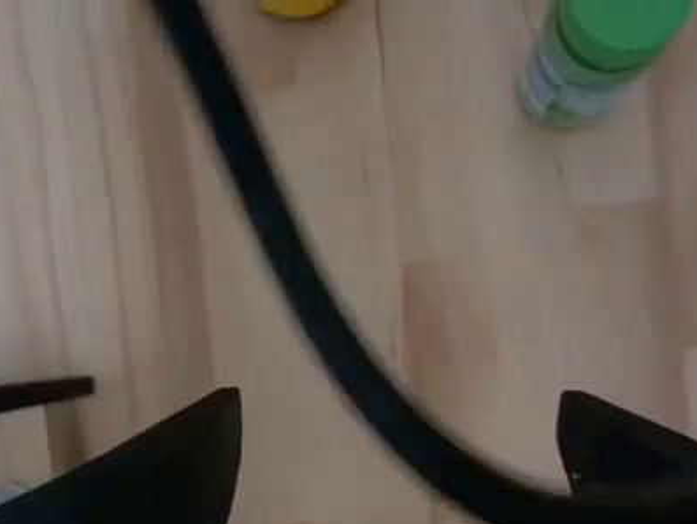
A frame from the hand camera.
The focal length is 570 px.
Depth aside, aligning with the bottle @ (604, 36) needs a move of 7.9 centimeters to the right and 8.3 centimeters up.
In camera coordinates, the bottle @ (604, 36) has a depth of 20.6 centimeters.
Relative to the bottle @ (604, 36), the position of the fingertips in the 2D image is lower.
